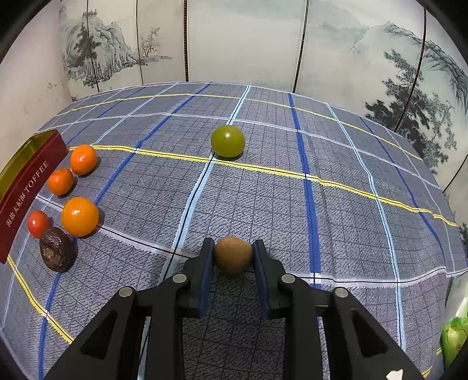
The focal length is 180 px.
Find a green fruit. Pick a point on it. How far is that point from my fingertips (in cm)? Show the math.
Where the fingertips would meet: at (233, 248), depth ≈ 12.9 cm
Green fruit: at (227, 141), depth ≈ 17.6 cm
Forward = object depth - fingertip depth = 17.6 - 12.9 = 4.7 cm
Right of the fingertips ≈ -0.5 cm
Down from the fingertips ≈ -9.5 cm
Straight-line distance = √(forward² + right² + down²) = √(4.7² + (-0.5)² + (-9.5)²) = 10.6 cm
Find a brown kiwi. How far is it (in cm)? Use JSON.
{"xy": [233, 254], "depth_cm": 10.5}
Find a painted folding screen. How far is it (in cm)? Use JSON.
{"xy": [249, 44], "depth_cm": 53.1}
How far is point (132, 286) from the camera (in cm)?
10.5
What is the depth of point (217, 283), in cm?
11.2
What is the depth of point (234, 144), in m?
0.178
